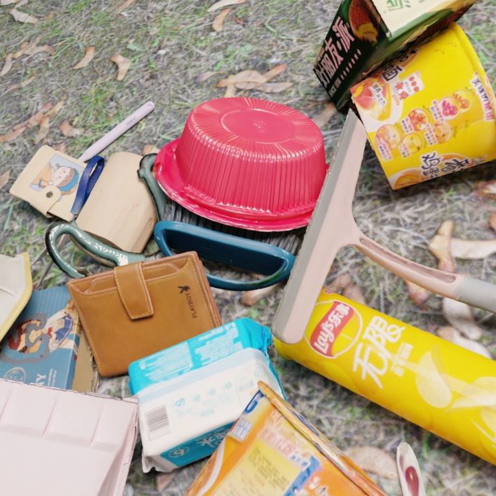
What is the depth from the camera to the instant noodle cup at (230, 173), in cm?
63.4
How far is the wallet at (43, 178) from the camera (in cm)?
79.3
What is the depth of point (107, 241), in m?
0.64
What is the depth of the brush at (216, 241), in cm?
61.2
